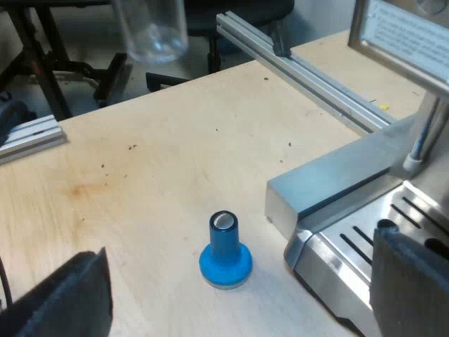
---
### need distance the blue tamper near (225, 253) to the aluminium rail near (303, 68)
35.6cm.

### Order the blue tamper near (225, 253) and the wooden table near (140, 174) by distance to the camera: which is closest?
The blue tamper.

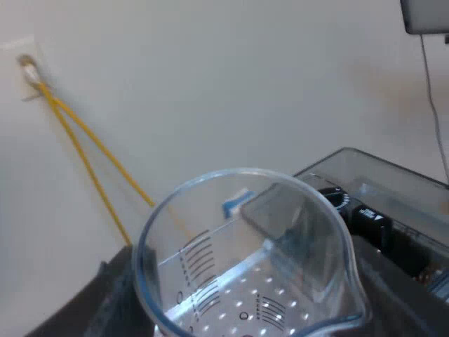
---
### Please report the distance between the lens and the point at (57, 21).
91.9cm.

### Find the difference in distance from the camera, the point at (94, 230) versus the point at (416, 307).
102.3cm.

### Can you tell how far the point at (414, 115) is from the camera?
136.7cm.

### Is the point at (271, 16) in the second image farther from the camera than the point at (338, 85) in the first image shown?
Yes.

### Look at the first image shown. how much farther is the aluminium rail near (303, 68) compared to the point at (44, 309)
56.3cm.

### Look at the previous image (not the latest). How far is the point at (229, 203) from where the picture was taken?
47.8cm.

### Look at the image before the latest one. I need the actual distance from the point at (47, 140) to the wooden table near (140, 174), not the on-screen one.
13.3cm.

